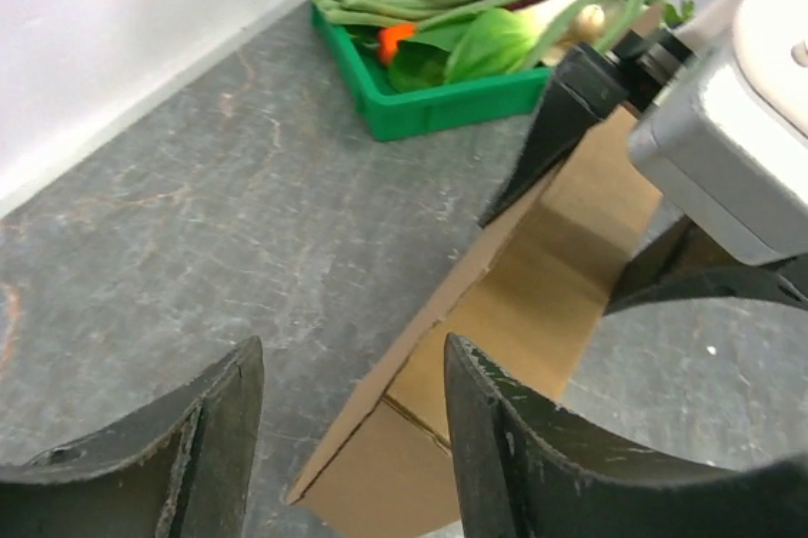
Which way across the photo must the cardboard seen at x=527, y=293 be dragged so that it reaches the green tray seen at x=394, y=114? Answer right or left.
left
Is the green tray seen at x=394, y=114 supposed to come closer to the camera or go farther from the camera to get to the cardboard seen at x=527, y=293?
closer
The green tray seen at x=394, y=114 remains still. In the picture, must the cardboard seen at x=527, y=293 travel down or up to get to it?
up
